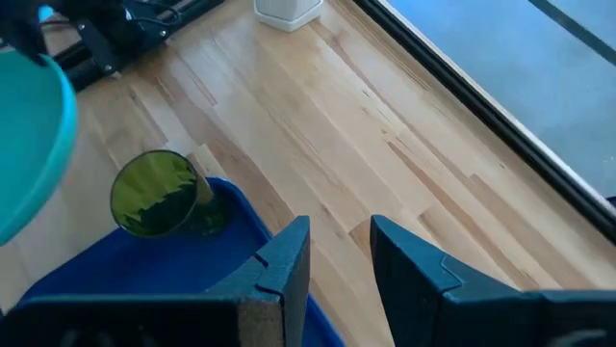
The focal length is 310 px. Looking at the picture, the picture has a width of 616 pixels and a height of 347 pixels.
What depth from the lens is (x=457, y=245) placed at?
436mm

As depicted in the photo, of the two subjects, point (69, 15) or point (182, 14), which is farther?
point (182, 14)

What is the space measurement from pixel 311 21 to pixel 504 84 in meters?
1.286

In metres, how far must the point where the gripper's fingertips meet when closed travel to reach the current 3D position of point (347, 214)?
0.352

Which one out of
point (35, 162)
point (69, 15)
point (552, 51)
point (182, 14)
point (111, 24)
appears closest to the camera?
point (35, 162)

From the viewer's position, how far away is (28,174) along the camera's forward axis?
1.008 ft

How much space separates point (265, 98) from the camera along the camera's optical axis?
521 mm

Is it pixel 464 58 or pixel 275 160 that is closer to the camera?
pixel 275 160

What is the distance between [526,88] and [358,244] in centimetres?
146.5

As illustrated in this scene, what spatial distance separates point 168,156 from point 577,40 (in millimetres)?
1981

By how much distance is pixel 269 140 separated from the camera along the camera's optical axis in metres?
0.498

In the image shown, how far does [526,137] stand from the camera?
46.4cm

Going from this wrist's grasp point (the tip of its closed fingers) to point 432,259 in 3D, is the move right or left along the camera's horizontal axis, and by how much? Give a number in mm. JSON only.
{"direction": "right", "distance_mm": 17}

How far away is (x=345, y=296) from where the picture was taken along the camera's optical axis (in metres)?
0.423

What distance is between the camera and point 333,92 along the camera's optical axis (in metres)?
0.519

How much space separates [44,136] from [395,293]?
1.272 feet

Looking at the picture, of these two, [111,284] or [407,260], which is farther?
[111,284]

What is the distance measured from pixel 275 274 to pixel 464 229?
0.441 meters

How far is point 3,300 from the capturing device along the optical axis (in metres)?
0.440

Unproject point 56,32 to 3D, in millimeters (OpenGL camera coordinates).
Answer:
(-479, 266, -579)

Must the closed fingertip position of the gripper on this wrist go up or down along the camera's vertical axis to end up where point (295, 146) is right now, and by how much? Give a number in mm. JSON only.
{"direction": "up", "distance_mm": 64}

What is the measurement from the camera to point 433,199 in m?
0.457

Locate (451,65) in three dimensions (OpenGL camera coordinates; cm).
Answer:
(22.6, 17.9, -50.9)

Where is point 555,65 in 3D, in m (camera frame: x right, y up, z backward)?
(1.162, 0.526, -1.486)

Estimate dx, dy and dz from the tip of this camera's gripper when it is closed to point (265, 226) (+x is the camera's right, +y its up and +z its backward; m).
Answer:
(-0.078, -0.055, -0.335)

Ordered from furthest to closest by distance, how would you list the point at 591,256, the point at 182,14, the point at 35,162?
the point at 182,14 > the point at 591,256 > the point at 35,162

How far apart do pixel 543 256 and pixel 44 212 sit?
0.733 meters
